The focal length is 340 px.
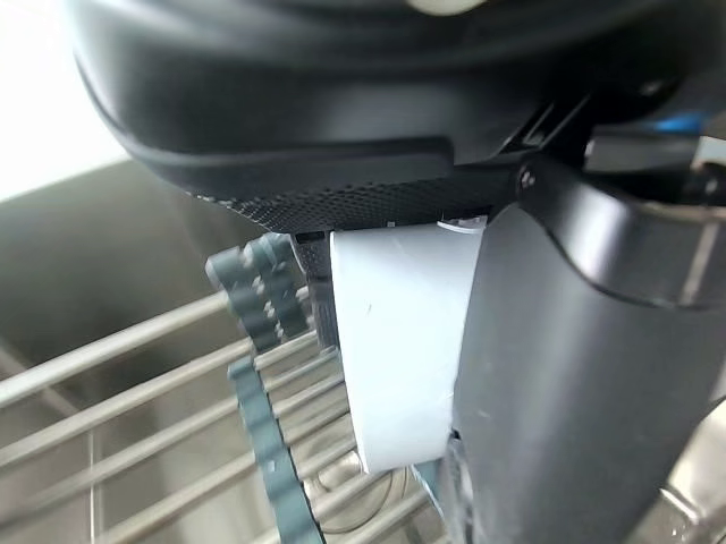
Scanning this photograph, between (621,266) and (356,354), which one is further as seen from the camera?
(356,354)

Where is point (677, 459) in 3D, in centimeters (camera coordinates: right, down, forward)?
(5.3, 3.1, 6.1)

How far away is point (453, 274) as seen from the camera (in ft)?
0.242

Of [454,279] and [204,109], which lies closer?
[204,109]

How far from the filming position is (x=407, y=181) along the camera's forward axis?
0.061 metres

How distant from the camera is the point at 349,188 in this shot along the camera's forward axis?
63mm

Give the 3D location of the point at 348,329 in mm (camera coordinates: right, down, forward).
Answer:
(-7, 10, 78)

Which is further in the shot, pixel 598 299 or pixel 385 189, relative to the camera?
pixel 385 189

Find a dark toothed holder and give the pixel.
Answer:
(267,340)

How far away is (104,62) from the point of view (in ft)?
0.134

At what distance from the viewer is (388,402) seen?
0.086 meters

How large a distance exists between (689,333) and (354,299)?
57mm

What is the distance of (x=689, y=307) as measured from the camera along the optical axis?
1.75 inches

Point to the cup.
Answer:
(397, 340)

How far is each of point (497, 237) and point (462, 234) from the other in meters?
0.013

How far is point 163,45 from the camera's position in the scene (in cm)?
3.8

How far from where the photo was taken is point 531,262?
5.5cm

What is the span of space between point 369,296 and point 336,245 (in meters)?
0.015

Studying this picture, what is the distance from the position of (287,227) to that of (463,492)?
2.99 inches
